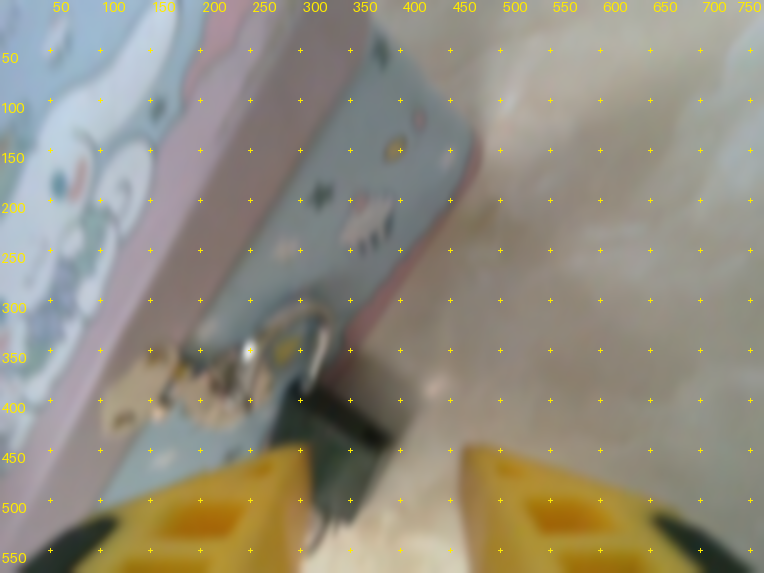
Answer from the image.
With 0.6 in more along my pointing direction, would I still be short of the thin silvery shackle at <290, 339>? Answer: Yes
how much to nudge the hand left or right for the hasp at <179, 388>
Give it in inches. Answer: 1.7 in to the left
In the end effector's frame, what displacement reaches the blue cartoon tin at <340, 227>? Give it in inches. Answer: 0.4 in to the left; 1.6 in up; 1.2 in forward
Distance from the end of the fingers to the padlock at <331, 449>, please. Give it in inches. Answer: 1.1 in
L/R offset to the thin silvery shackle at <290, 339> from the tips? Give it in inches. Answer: 0.9 in to the left
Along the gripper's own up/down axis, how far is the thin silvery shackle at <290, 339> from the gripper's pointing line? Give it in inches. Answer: 0.5 in up
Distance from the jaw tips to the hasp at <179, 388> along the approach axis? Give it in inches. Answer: 0.5 in
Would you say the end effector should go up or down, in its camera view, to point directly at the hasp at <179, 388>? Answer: Up
